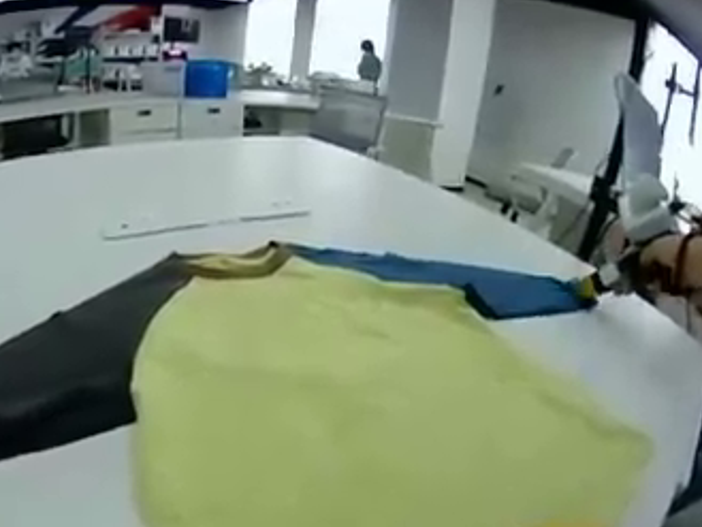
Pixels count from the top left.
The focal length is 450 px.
**Which is at less depth: the point at [259, 331] or the point at [73, 120]? Tell me briefly.**
The point at [259, 331] is closer.

**Which is at less depth: the point at [508, 404] or the point at [318, 33]? Tell me briefly.**
The point at [508, 404] is closer.

**Which is at less depth: the point at [410, 481] or the point at [94, 263]? Tell me briefly.**
The point at [410, 481] is closer.

**Quick one: depth of the point at [122, 141]? No need to be exact. Tell me briefly.**
Its depth is about 215 centimetres.

**How far apart are the point at [508, 404] and the point at [259, 331] in real space, point to point? No need to be exact. Tell me briefly.**
My estimate is 21 centimetres.

